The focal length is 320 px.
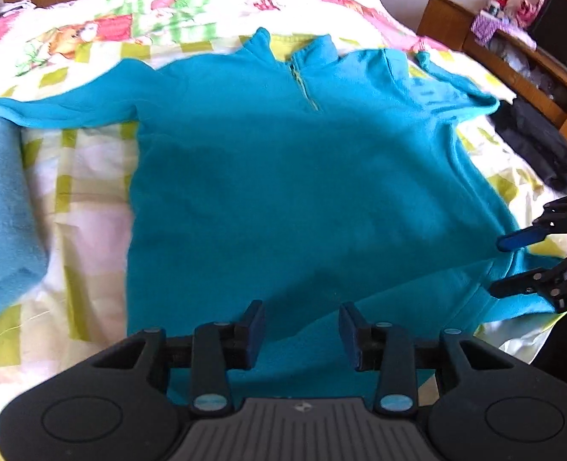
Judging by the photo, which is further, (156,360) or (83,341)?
(83,341)

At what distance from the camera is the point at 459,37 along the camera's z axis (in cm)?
113.9

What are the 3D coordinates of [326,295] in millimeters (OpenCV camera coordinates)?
(32, 49, 234)

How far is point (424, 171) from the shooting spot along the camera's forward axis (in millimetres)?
335

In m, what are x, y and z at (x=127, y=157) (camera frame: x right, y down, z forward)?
(-0.160, -0.074, 0.292)

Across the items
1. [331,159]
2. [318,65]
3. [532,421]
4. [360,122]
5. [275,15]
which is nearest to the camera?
[532,421]

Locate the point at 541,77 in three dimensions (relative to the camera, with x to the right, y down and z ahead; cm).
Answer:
(105.2, -64.6, 86.8)

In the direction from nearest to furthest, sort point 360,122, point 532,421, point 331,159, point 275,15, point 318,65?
1. point 532,421
2. point 331,159
3. point 360,122
4. point 318,65
5. point 275,15

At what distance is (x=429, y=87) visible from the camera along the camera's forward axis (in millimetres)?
482

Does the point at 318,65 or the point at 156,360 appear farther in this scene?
the point at 318,65

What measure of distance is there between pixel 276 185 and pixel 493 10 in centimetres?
175.0

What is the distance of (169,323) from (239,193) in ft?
0.424

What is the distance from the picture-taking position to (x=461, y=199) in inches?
12.50

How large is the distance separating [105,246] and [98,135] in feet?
0.513

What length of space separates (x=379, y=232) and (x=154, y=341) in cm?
23.1

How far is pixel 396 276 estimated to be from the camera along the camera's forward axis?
0.251 m

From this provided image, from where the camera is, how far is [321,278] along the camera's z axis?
0.242 metres

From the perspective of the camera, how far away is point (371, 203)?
0.297m

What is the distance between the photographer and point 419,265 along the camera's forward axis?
0.261 m

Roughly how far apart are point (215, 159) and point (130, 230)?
10.6 cm

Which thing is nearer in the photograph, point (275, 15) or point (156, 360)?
point (156, 360)

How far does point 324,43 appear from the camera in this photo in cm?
47.8

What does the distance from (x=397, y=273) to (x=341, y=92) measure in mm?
290
